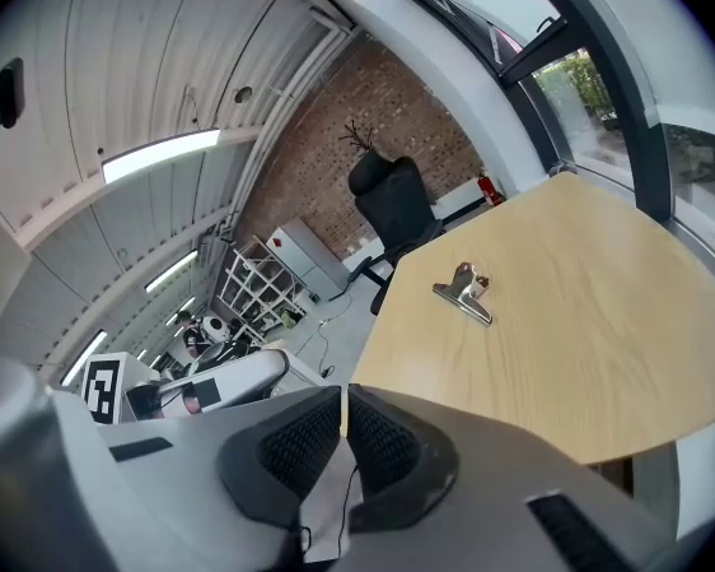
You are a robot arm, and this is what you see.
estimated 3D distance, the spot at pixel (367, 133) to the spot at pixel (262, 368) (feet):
9.4
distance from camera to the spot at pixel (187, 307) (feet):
14.1
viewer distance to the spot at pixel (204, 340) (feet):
6.8
